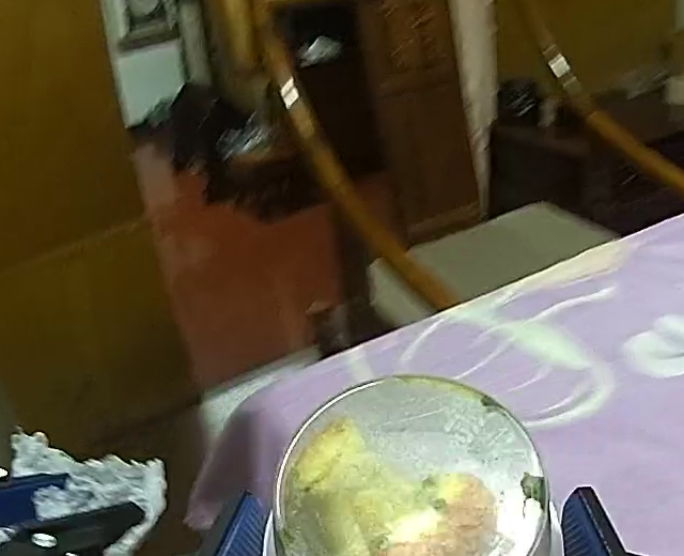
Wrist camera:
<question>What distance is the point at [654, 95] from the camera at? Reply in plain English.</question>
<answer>The point at [654, 95] sits 2229 mm from the camera.</answer>
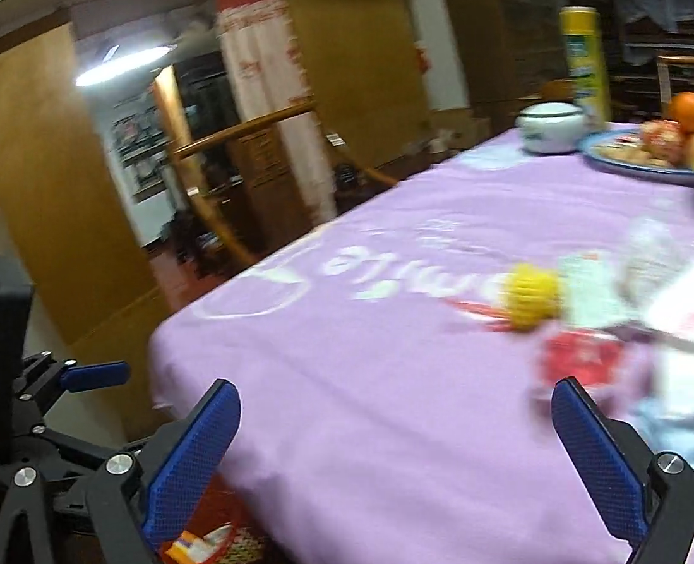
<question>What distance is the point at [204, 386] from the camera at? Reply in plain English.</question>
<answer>The point at [204, 386] sits 303 mm from the camera.</answer>
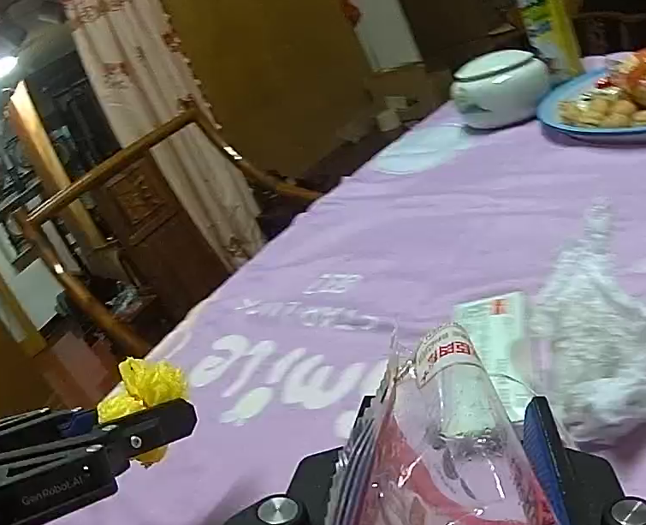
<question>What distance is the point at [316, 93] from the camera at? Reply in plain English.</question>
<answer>The point at [316, 93] sits 2441 mm from the camera.</answer>
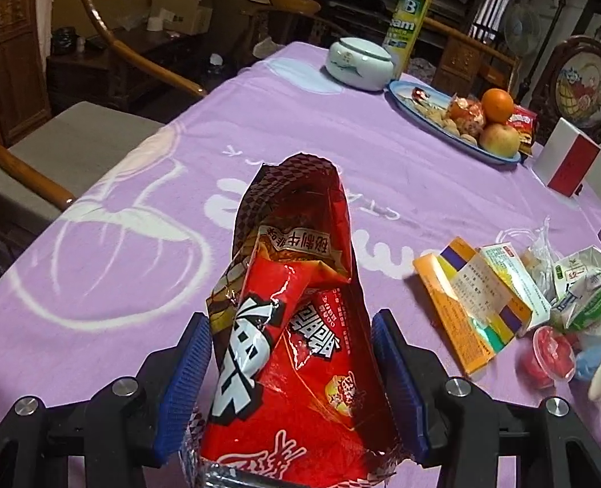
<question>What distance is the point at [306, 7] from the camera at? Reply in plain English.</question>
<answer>The point at [306, 7] sits 1807 mm from the camera.</answer>
